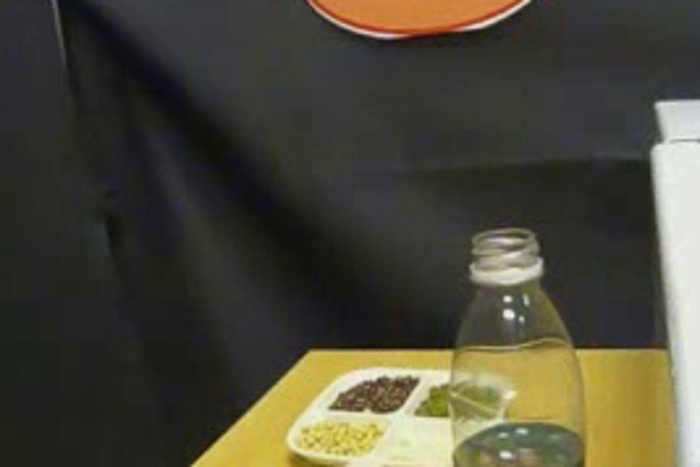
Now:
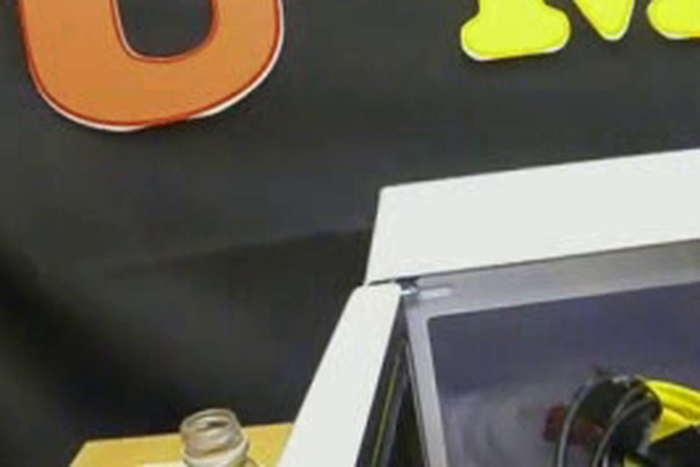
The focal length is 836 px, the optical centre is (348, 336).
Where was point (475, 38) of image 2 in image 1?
out of view
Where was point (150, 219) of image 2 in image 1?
[409, 130]
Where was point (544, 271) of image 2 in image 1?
out of view
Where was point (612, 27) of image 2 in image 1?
out of view
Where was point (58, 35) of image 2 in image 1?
out of view
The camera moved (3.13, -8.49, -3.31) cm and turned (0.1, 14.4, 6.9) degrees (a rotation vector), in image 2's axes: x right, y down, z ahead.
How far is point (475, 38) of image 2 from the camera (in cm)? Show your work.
In image 1: out of view, so can't triangulate
Depth by eye ≈ 75.5 cm
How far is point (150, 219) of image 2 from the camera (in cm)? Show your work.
In image 1: (409, 130)
Lens distortion: too large to triangulate
Depth by eye ≈ 79.1 cm
